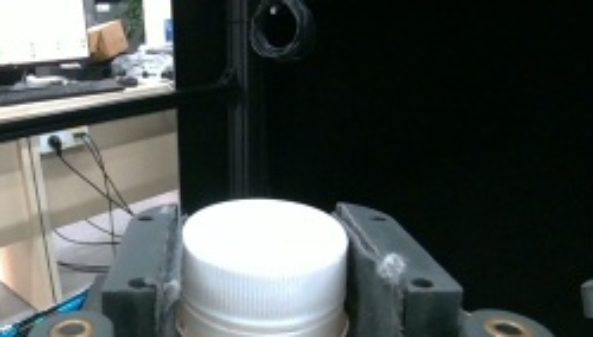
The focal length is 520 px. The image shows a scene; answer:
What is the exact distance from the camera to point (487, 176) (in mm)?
1238

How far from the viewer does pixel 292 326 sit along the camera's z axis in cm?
7.6

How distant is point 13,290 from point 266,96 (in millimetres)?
1253

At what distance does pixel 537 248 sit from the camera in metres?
1.213

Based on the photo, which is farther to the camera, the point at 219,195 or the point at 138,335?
the point at 219,195

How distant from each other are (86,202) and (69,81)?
46.7 centimetres

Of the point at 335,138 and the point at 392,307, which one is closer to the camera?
the point at 392,307

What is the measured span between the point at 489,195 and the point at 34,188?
1275 mm

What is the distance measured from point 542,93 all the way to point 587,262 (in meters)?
0.365

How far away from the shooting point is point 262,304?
0.244ft

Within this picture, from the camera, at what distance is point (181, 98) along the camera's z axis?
1.316 metres

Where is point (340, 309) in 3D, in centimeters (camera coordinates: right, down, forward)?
(0.7, 2.3, 8.5)

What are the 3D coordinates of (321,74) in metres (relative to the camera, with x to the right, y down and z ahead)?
(0.059, -0.246, 1.413)

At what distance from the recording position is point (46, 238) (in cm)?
157.0

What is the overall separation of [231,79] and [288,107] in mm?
180

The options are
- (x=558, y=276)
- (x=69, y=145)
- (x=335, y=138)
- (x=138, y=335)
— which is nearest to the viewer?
(x=138, y=335)

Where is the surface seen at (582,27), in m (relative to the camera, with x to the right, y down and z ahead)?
(0.532, -0.263, 1.090)

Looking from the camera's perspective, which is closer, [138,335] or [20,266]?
[138,335]

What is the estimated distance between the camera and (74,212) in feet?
5.402

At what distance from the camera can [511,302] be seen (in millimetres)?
1273

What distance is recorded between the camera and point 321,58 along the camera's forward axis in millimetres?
1400

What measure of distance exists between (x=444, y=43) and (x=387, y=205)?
415 millimetres

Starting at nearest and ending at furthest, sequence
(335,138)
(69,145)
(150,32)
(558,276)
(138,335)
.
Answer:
(138,335) < (558,276) < (335,138) < (69,145) < (150,32)
